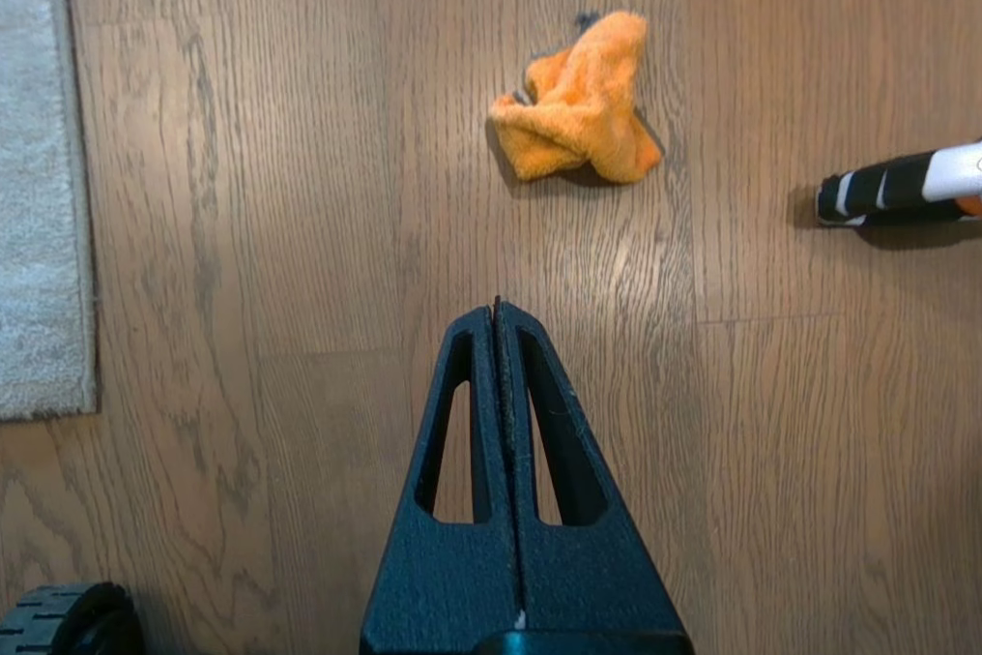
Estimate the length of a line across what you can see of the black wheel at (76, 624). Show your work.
True span ≈ 11.2 cm
Edges: (2, 623), (141, 626)
Apparent span = sqrt((141 - 2)^2 + (626 - 623)^2) = 139 px
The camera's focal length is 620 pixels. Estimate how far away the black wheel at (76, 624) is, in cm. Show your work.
Depth = focal length * true span / apparent span = 620 * 11.2 / 139 = 50.0 cm
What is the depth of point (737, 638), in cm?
53.5
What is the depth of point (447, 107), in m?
0.524
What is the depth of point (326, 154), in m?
0.529
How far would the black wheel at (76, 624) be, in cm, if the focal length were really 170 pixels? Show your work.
Depth = focal length * true span / apparent span = 170 * 11.2 / 139 = 13.7 cm
